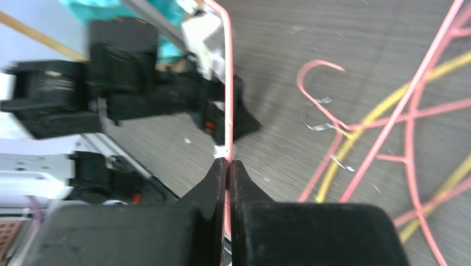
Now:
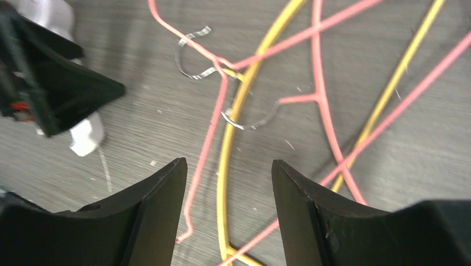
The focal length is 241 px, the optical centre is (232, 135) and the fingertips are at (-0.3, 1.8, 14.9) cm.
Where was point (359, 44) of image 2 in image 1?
[445, 130]
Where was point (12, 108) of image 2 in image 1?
[204, 125]
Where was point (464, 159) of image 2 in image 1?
out of view
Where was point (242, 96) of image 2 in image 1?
[347, 148]
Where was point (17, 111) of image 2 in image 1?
[206, 127]
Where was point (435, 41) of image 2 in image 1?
out of view
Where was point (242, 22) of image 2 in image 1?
[354, 100]
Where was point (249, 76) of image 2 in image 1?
[355, 136]
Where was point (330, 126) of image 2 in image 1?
[413, 182]
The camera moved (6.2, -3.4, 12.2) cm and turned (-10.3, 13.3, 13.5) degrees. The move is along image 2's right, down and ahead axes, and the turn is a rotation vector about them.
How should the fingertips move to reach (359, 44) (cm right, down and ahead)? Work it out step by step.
In image 1: (445, 130)
Lens distortion: small
Corrected for the turn = (445, 130) rotated by (10.3, -13.3, -13.5) degrees = (356, 52)
Disparity in y = 52 - 44 = 8 px, too small to triangulate
Estimated depth ~ 19.9 cm
Right of the camera ~ 10.6 cm
Down from the camera ~ -7.7 cm
Offset = (right, down, depth) - fingertips = (10.6, -7.7, 19.9) - (-0.3, 1.8, 14.9) = (10.9, -9.5, 5.0) cm
Between the fingers? no
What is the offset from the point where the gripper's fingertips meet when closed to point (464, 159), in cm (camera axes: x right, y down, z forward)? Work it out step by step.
In image 1: out of view, so can't triangulate
Estimated depth ~ 17.8 cm
Right of the camera ~ 17.4 cm
Down from the camera ~ 1.8 cm
Offset = (right, down, depth) - fingertips = (17.4, 1.8, 17.8) - (-0.3, 1.8, 14.9) = (17.7, 0.0, 2.9) cm
Between the fingers? no
